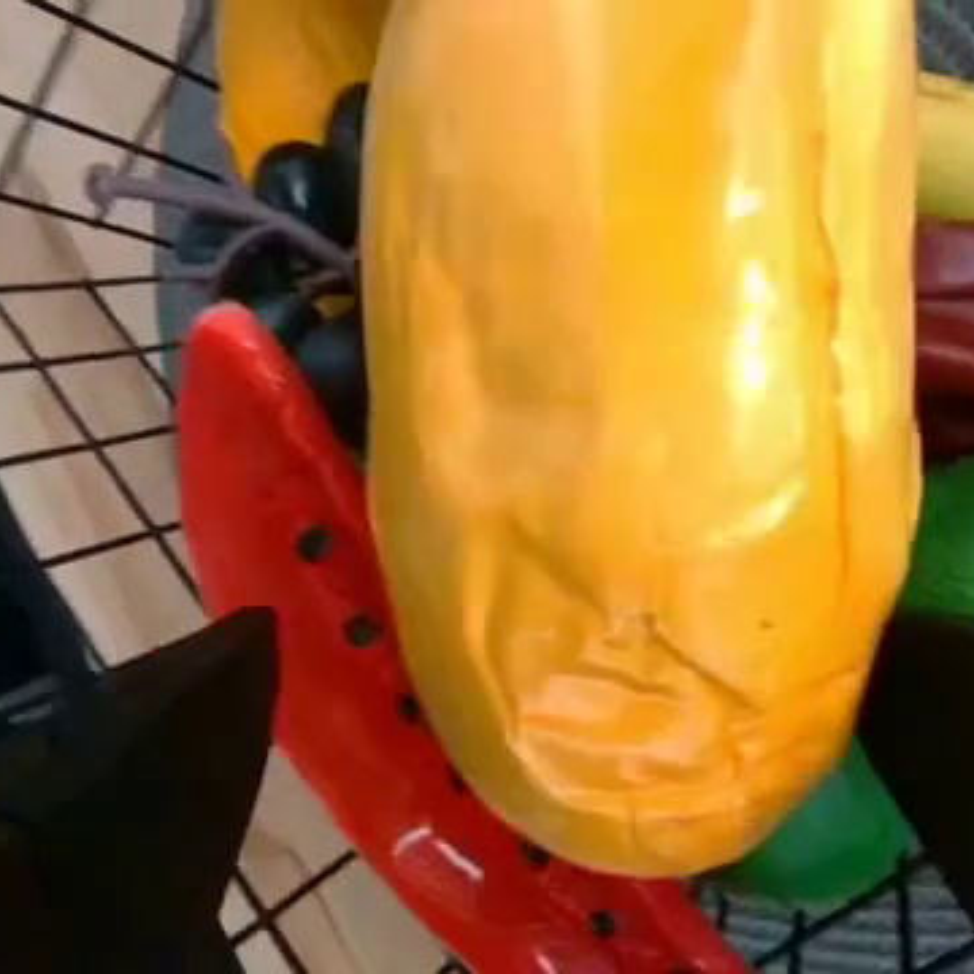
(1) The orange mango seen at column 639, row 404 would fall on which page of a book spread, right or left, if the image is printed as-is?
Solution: right
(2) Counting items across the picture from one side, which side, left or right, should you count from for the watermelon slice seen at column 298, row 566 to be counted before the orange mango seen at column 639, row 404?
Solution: left
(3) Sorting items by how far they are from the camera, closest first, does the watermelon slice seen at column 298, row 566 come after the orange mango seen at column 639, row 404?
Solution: yes
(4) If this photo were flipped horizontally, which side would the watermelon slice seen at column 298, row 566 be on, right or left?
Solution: right
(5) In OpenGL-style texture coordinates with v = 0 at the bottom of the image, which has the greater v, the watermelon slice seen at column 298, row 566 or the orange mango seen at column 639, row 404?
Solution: the orange mango
